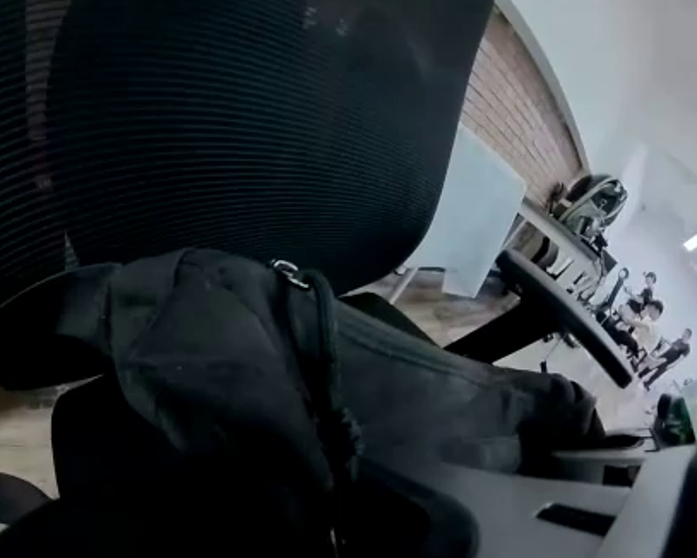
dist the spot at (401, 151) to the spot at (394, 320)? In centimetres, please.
approximately 23.0 centimetres
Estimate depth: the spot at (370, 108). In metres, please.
approximately 0.203 metres
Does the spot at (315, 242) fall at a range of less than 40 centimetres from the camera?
yes
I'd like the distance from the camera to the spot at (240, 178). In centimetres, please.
approximately 15.6 centimetres
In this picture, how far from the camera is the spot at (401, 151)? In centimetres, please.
approximately 25.2 centimetres
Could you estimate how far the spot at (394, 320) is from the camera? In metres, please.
approximately 0.384 metres
